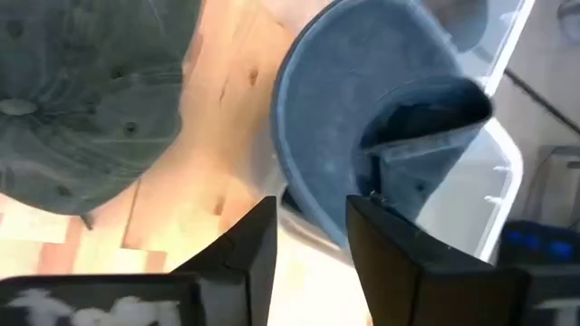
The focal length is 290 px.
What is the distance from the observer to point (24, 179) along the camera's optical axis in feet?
0.626

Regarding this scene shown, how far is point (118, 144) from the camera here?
196 millimetres

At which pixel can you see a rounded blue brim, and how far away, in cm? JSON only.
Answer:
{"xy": [363, 100], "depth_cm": 19.0}

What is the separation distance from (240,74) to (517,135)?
2.577 m

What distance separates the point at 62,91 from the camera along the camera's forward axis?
0.682 ft

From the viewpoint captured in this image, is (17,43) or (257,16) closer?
(17,43)

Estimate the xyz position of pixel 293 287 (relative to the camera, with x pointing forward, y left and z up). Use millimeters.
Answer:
(364, -5, -154)

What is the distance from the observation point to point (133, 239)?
0.900 ft

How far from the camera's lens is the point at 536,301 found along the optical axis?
0.118 feet

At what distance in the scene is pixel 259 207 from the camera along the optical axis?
0.092 metres

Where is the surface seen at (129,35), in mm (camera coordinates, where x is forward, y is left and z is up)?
(215, 118, 95)

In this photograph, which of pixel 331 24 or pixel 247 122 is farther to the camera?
pixel 247 122

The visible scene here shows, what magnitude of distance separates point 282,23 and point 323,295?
34.3 cm

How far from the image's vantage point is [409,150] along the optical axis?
0.194 metres

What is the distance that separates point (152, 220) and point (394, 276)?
0.264m

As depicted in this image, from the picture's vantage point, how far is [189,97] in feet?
0.950

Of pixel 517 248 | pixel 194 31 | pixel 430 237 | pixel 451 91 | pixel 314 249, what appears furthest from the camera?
pixel 517 248

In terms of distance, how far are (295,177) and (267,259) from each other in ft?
0.245
